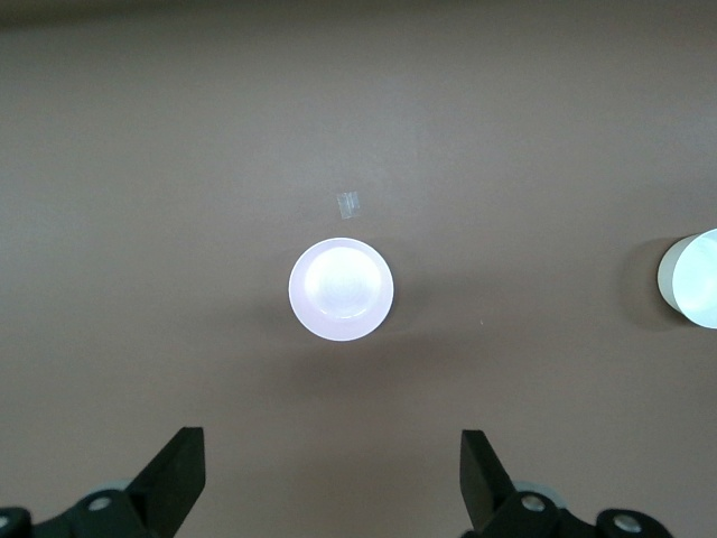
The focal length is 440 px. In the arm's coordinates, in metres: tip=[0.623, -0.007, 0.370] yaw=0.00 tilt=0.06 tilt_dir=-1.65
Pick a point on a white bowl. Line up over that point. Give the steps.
White bowl: pixel (340, 280)
Where the gripper would land: (355, 280)
Offset right in the image ≈ -0.018 m
Offset up in the image ≈ 0.000 m
Image right, in the arm's axes = (cos(yaw), sin(yaw)) = (cos(0.00), sin(0.00)) = (1.000, 0.000)
Image up, in the arm's axes = (-sin(yaw), cos(yaw)) = (0.000, 1.000)
Move = offset right · image right + offset up · image up = -0.018 · (1.000, 0.000) + 0.000 · (0.000, 1.000) = (-0.018, 0.000) m
New position = tip + move = (0.623, -0.007) + (-0.018, 0.000) = (0.605, -0.007) m
Distance to move = √((-0.018)² + 0.000²) = 0.018 m
Lined up before moving (within 0.02 m)? 0.018 < 0.02, so yes
